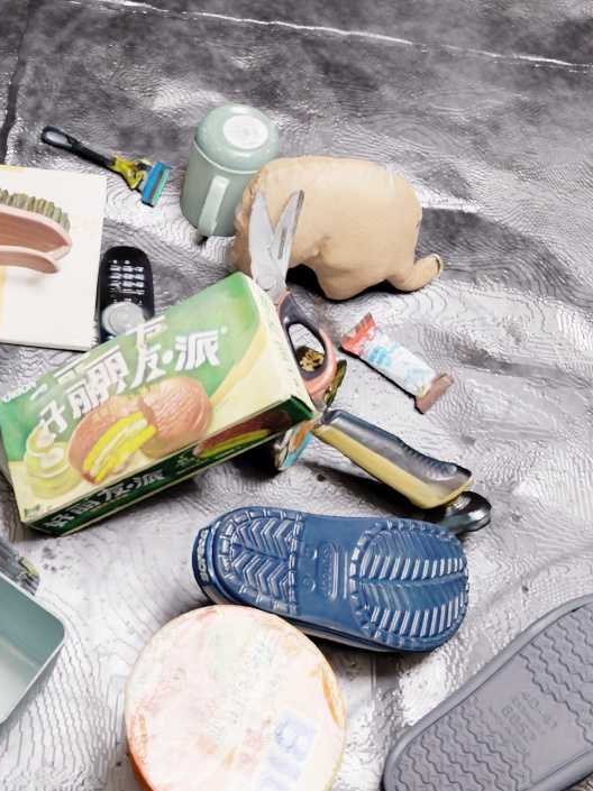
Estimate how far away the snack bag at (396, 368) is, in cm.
96.0
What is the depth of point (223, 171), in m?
0.950
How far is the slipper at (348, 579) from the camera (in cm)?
80.3
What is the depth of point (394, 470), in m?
0.836
